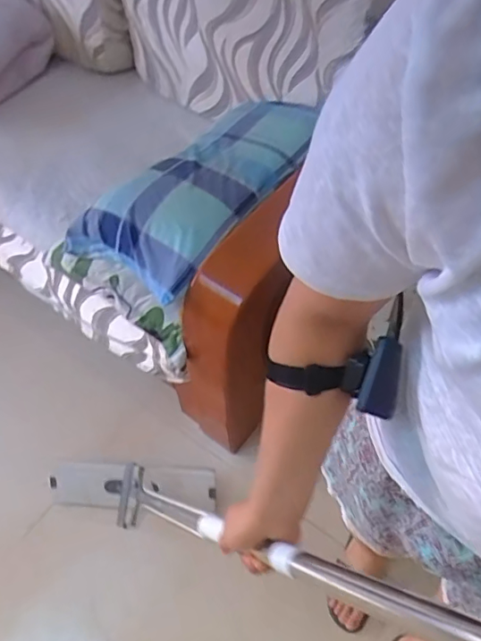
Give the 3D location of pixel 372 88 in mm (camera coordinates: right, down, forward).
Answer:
(58, -102, 234)

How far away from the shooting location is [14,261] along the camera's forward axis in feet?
4.890

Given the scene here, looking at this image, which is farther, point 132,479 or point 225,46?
point 225,46

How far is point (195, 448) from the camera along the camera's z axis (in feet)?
5.193

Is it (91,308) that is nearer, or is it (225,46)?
(91,308)

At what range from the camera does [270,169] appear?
1.143 meters

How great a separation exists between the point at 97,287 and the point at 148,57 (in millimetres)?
947

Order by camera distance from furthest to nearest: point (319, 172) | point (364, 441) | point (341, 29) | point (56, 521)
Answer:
point (56, 521), point (341, 29), point (364, 441), point (319, 172)

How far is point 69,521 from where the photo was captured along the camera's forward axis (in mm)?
1332

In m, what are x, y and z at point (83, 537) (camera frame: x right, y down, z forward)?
(-0.406, 0.562, 1.313)

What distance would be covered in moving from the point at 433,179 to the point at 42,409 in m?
1.780

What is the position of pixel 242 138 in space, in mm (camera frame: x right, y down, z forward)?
(4, -432, 1242)

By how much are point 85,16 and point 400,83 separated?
6.307 ft

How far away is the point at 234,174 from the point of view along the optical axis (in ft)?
3.664

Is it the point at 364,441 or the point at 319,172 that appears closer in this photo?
the point at 319,172

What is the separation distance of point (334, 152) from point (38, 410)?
67.85 inches

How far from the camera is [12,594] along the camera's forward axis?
150.0 cm

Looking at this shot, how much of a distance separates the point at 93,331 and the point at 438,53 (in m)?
1.242

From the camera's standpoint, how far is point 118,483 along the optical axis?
130.2cm

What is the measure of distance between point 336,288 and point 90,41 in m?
1.733

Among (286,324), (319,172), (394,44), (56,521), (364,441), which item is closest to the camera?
(394,44)

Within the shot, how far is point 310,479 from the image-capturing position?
1.655 feet

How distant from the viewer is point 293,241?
367 mm
